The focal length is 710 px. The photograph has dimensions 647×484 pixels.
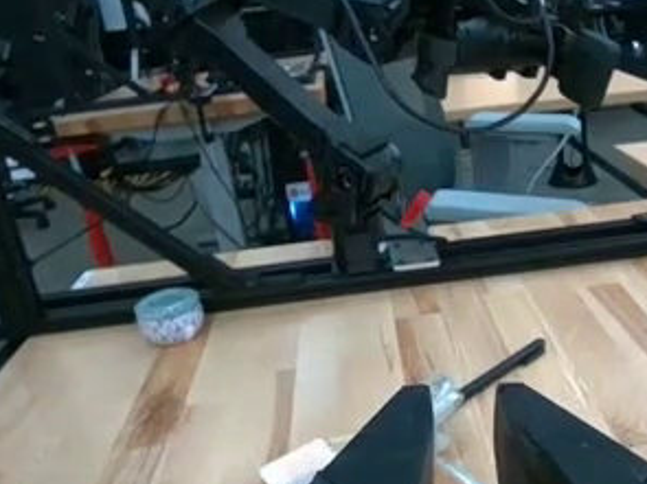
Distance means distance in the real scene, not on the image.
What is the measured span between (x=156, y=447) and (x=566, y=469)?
511mm

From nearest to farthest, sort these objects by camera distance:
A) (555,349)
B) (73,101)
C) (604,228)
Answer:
(555,349) → (604,228) → (73,101)

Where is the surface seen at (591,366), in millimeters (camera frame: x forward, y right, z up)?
(544, 215, -100)

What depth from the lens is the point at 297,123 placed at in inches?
28.98

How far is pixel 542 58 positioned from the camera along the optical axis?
639mm

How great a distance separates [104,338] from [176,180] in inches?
69.10

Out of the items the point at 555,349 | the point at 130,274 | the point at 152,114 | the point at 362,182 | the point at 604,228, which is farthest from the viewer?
the point at 152,114

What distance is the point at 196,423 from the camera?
56.7 centimetres

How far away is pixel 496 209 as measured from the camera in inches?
38.76

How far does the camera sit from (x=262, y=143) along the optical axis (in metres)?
2.597

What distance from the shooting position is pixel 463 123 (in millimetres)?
1595

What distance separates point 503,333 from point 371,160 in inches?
8.63

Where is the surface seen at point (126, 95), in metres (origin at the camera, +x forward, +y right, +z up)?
(2.579, -0.661, 0.497)

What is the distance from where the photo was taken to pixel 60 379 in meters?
0.677

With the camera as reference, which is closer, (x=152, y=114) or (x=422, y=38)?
(x=422, y=38)

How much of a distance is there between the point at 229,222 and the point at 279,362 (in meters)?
1.851

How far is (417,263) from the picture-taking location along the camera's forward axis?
29.69 inches

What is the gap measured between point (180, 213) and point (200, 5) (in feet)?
6.020

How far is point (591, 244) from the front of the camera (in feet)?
2.470

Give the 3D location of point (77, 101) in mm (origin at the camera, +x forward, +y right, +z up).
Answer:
(2545, -809, 465)

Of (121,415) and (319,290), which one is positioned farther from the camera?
(319,290)

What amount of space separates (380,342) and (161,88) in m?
1.983

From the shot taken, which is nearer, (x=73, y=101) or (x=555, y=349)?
(x=555, y=349)
